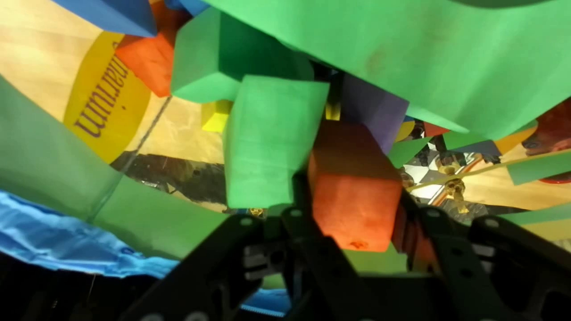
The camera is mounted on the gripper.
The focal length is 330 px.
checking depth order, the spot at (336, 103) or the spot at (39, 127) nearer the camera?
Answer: Closer: the spot at (39, 127)
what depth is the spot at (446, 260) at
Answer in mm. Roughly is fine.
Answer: 93 mm or so.
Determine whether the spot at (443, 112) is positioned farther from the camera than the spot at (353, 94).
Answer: No.
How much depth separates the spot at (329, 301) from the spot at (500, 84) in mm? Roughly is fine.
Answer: About 47 mm further away.
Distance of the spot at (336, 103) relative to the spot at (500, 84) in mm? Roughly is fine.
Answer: Roughly 97 mm.
